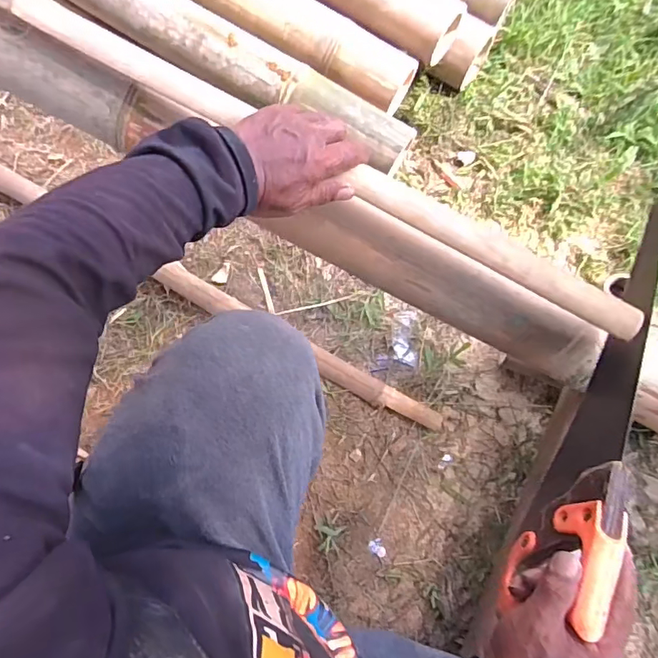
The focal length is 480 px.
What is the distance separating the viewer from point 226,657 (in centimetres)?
18.9

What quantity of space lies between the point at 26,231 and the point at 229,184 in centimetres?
17.6

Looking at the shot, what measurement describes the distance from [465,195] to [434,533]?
21.32 inches

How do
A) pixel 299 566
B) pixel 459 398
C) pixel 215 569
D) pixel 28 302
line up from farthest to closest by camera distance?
1. pixel 459 398
2. pixel 299 566
3. pixel 215 569
4. pixel 28 302

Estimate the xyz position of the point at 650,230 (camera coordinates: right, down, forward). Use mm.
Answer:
(338, -101, 569)

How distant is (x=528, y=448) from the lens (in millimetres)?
736

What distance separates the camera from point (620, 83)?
2.998ft

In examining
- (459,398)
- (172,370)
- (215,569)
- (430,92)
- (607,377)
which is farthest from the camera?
(430,92)

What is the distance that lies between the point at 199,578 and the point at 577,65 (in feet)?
3.320

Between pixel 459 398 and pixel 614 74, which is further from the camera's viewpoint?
pixel 614 74

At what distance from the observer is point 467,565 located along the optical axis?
0.692m

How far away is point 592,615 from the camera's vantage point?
374 millimetres

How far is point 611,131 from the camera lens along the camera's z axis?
881 mm

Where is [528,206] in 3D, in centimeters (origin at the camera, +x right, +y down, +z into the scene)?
(31.6, -19.3, 84.4)

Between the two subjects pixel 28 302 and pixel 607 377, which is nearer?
pixel 28 302

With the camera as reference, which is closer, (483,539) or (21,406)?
(21,406)

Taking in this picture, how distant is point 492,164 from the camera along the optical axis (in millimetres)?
863

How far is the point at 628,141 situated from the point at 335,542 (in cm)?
79.4

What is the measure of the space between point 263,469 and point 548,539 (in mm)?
279

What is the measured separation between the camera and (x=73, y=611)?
5.33 inches

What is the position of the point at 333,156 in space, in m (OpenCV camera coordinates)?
(0.001, -0.151, 0.449)

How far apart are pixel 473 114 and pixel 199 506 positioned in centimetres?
79.5

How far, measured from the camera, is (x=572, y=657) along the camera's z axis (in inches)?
14.42
